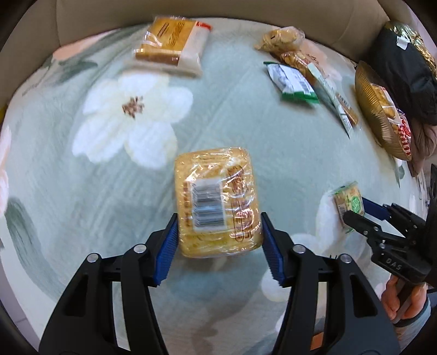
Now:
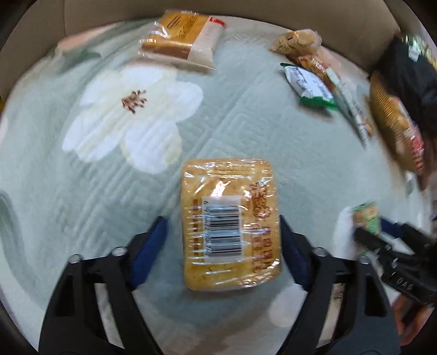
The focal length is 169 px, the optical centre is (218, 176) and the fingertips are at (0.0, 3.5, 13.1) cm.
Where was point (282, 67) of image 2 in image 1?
[265, 65]
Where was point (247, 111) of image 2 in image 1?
[233, 109]
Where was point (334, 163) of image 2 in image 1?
[317, 151]
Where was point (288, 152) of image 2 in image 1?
[270, 144]
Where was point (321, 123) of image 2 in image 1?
[304, 115]
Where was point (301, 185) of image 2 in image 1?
[284, 173]
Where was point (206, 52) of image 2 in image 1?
[194, 58]
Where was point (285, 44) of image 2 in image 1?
[268, 42]
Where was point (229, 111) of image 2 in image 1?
[217, 110]
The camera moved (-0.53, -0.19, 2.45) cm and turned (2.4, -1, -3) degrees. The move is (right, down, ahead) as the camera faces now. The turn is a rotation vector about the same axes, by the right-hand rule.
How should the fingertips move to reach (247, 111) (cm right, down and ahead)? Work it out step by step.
Same point in image 1: (233, 109)
Lens distortion: small
Corrected for the turn = (233, 109) rotated by (-2.4, 1, 3) degrees = (239, 118)
Parallax in x = 239 - 247 = -8 px, too small to triangulate
Depth by eye ~ 15.2 cm
Right of the camera ~ 2.8 cm
Down from the camera ~ -6.2 cm
Offset = (right, down, depth) - fingertips = (2.8, -6.2, 15.2) - (0.0, 3.5, 13.1) = (2.8, -9.7, 2.1) cm
If I closed now, would that point be between the fingertips? no
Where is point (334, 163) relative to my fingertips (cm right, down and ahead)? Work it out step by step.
Same point in image 1: (317, 151)
Lens distortion: too large to triangulate
Depth by eye ~ 15.9 cm
Right of the camera ~ 13.3 cm
Down from the camera ~ -1.5 cm
Offset = (right, down, depth) - fingertips = (13.3, -1.5, 15.9) - (0.0, 3.5, 13.1) = (13.3, -5.0, 2.8) cm
If I closed now, would that point be between the fingertips? no
